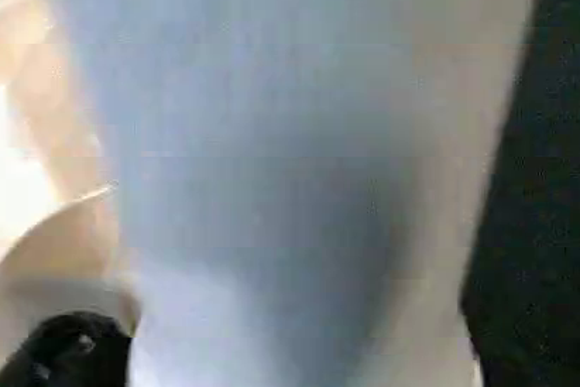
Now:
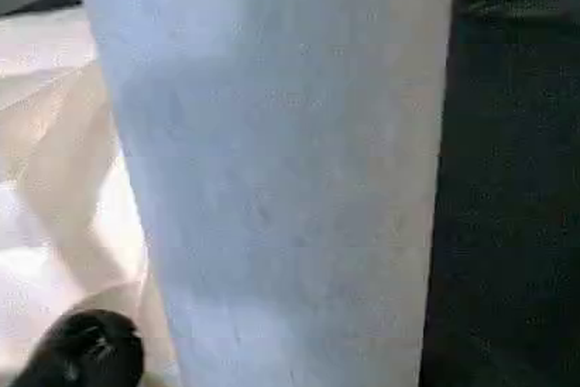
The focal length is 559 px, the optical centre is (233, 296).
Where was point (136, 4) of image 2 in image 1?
moved
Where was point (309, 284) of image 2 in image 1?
moved
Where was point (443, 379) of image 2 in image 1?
on the gripper
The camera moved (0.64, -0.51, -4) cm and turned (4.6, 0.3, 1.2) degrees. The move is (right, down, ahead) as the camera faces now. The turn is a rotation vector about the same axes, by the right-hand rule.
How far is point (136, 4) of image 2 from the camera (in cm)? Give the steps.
Same point in image 1: it moved, so can't triangulate
Estimated depth: about 4.9 cm
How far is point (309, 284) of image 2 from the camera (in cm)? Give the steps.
Same point in image 1: it moved, so can't triangulate
Estimated depth: about 5.8 cm
